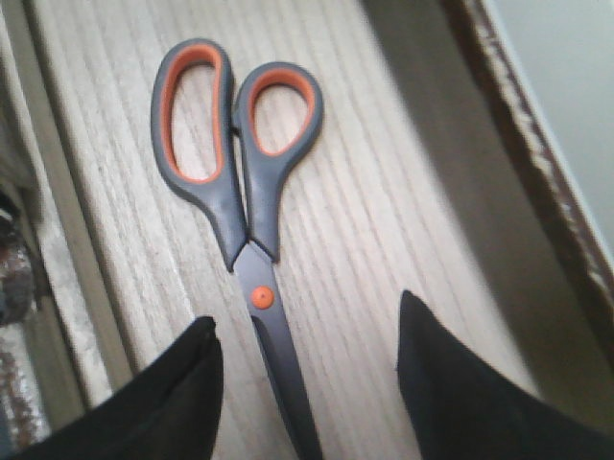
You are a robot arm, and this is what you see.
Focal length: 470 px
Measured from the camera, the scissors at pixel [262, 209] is 20 cm away.
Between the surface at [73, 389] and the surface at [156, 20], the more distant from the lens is the surface at [156, 20].
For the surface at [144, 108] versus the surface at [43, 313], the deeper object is the surface at [144, 108].
